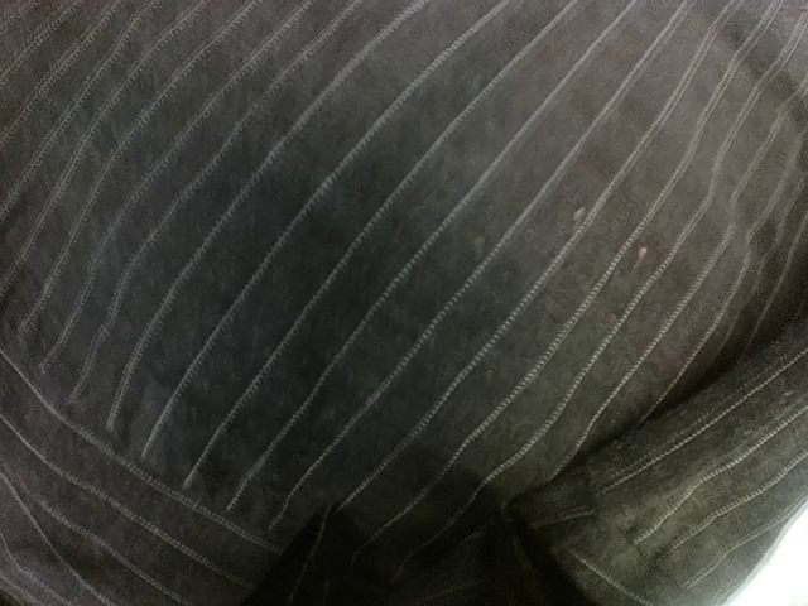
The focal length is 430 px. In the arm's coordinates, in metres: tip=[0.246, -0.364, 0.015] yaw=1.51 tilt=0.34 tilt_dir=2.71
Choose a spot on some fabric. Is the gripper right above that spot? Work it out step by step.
Fabric: at (402, 302)
Going straight down, the gripper lands at: (416, 533)
Error right in the picture ≈ -0.002 m
Error up in the picture ≈ 0.056 m
Picture right, in the arm's axes = (cos(yaw), sin(yaw)) = (cos(1.51), sin(1.51)) = (0.061, 0.998)
Picture up, in the arm's axes = (-sin(yaw), cos(yaw)) = (-0.998, 0.061)
Move = error right * picture right + error up * picture up = -0.002 * (0.061, 0.998) + 0.056 * (-0.998, 0.061) = (-0.056, 0.001) m
Goal = tip + move = (0.246, -0.364) + (-0.056, 0.001) = (0.190, -0.363) m
Distance to move = sqrt((-0.056)^2 + 0.001^2) = 0.056 m
Lined up (within 0.02 m)? 0.056 >= 0.02, so no
